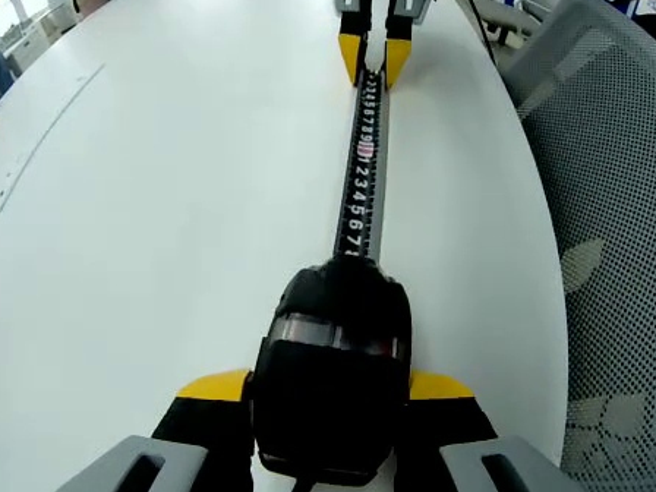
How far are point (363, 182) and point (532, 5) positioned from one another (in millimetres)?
2344

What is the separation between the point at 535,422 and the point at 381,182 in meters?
0.193

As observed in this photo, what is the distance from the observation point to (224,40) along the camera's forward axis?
0.335 metres

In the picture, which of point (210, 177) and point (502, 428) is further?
point (210, 177)

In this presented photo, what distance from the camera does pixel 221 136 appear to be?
0.791 feet

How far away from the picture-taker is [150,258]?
192 mm

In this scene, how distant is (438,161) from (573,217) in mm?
132

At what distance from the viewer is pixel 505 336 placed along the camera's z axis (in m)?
0.163

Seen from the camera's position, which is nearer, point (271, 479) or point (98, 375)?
point (271, 479)

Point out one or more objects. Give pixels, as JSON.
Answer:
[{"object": "case", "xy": [333, 363]}]

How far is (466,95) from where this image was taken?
25.8 cm

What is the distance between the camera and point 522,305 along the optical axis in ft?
0.559

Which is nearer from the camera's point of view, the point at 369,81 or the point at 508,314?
the point at 508,314

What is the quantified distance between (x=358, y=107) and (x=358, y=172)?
2.73 inches

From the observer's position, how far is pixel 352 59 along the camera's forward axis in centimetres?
24.0

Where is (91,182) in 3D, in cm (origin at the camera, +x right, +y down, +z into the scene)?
(-22.9, -5.7, 23.0)

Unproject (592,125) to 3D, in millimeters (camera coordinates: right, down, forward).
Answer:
(234, -103, 183)

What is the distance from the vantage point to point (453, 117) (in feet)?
0.798
